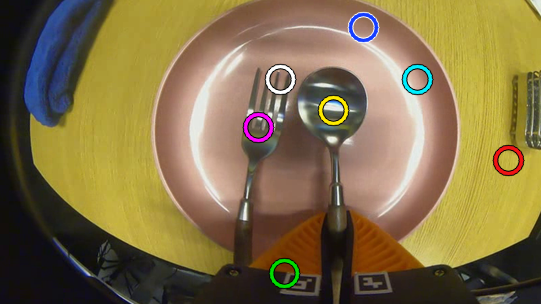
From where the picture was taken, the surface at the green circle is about 7.5 centimetres away.
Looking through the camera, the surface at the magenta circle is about 13.9 centimetres away.
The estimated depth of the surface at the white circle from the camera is 13.8 centimetres.
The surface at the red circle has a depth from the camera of 13.3 centimetres.
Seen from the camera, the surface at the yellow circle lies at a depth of 12.2 centimetres.
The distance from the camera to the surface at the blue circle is 11.8 centimetres.
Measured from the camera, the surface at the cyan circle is 12.1 centimetres away.
